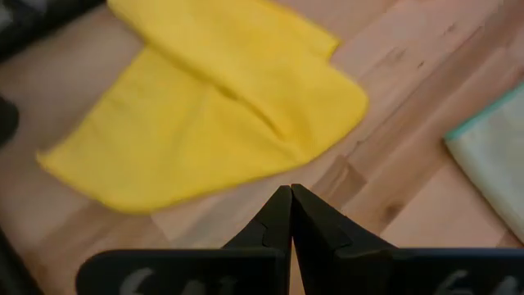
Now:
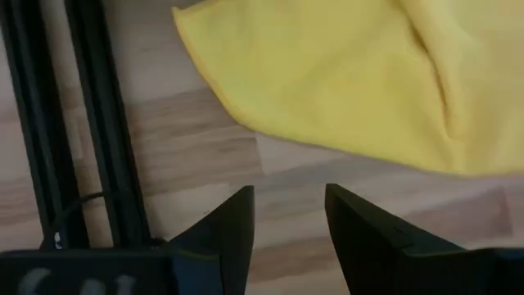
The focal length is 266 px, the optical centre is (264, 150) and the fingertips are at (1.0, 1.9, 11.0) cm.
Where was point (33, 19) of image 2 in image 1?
out of view
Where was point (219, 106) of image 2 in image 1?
[107, 211]
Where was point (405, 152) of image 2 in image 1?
[263, 166]
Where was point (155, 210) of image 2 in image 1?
out of view
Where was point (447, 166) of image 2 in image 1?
[294, 160]
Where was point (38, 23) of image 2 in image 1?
out of view
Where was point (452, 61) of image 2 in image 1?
[255, 96]
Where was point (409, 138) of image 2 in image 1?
[259, 155]
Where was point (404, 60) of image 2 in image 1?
[225, 110]
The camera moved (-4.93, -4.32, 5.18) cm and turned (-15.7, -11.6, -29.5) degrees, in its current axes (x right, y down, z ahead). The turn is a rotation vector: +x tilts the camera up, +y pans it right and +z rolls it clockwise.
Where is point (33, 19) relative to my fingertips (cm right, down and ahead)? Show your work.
In image 1: out of view, so can't triangulate
Depth by eye ≈ 21.4 cm
Right of the camera ≈ -18.8 cm
Down from the camera ≈ -10.7 cm
From the fingertips = (right, down, depth) - fingertips = (-18.8, -10.7, 21.4) - (1.0, 1.9, 11.0) = (-19.8, -12.6, 10.4) cm
Between the fingers? no
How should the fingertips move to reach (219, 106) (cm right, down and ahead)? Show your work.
In image 1: (107, 211)
Lens distortion: small
Corrected for the turn = (107, 211) rotated by (15.7, 11.6, 29.5) degrees = (178, 73)
Disparity in x = 178 - 219 = -41 px
Pixels from centre = 178 - 264 = -86 px
Depth = (focal length * move right - pixels from centre * move ahead) / disparity = (266 * (-4.93) - (-86) * 5.18) / (-41) = (-1311.38 - (-445.48)) / (-41) = -865.9 / (-41) = 21.1 cm
Right of the camera = (x - centre x) * depth / focal length = (219 - 264) * 21.1 / 266 = -3.6 cm
Down from the camera = (y - centre y) * depth / focal length = (106 - 150) * 21.1 / 266 = -3.5 cm
From the fingertips = (right, down, depth) - fingertips = (-3.6, -3.5, 21.1) - (1.0, 1.9, 11.0) = (-4.6, -5.4, 10.1) cm
Between the fingers? no
